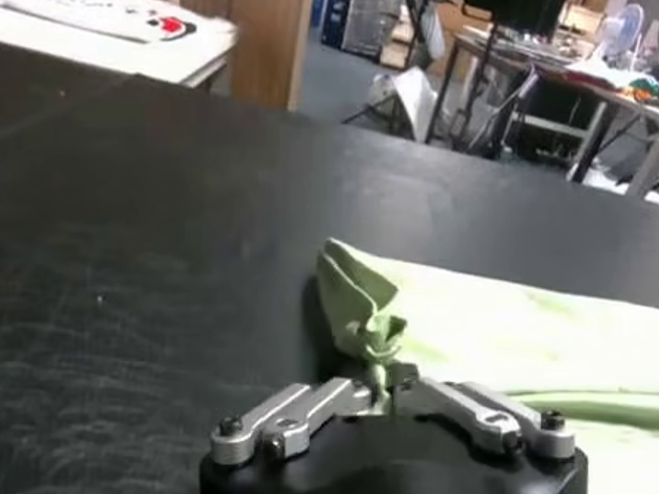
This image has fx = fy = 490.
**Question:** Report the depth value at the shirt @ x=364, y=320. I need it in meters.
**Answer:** 0.249 metres

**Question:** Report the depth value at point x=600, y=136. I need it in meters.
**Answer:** 2.193 metres

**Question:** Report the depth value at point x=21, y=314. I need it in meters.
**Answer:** 0.209 metres

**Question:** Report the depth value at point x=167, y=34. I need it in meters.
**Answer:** 0.724 metres

